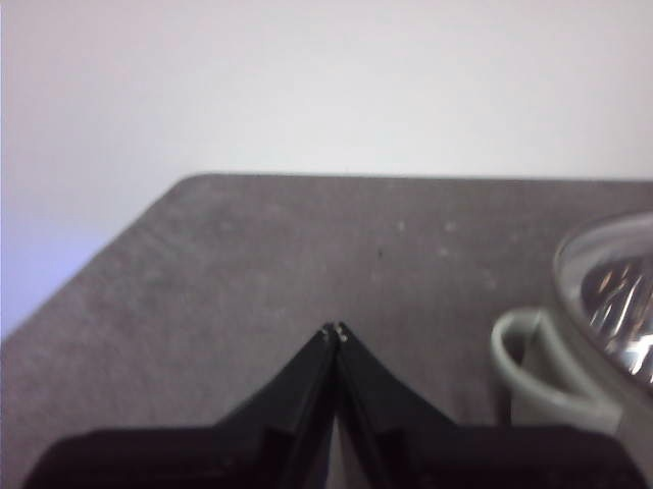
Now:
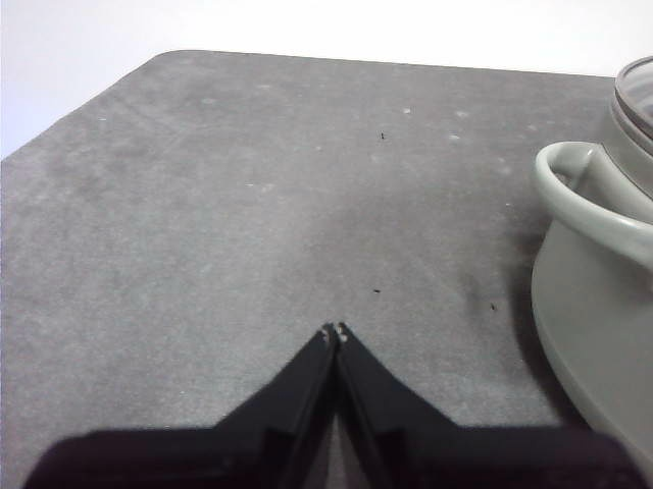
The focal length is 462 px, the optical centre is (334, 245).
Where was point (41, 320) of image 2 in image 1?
hidden
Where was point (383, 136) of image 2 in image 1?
[380, 253]
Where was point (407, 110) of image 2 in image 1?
[402, 225]
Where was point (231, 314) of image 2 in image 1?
hidden
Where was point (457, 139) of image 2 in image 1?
[447, 253]
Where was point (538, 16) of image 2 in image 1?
[513, 133]
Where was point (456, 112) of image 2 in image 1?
[445, 225]
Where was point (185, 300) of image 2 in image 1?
hidden
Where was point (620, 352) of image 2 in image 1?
out of view
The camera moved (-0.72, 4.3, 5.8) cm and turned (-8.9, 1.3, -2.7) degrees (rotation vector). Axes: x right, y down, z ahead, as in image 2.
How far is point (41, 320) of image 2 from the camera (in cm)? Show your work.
In image 1: hidden, so can't triangulate
Depth by eye ≈ 26.7 cm
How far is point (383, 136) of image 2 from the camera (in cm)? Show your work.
In image 1: (380, 253)
Lens distortion: small
Corrected for the turn = (380, 253) rotated by (8.9, -1.3, 2.7) degrees = (371, 183)
Disparity in y = 183 - 136 = 47 px
Pixels from centre = 183 - 245 = -62 px
Depth = (focal length · move down - pixels from centre · move ahead) / disparity = (462 · 4.3 - (-62) · 5.8) / 47 = (1986.6 - (-359.6)) / 47 = 2346.2 / 47 = 49.9 cm
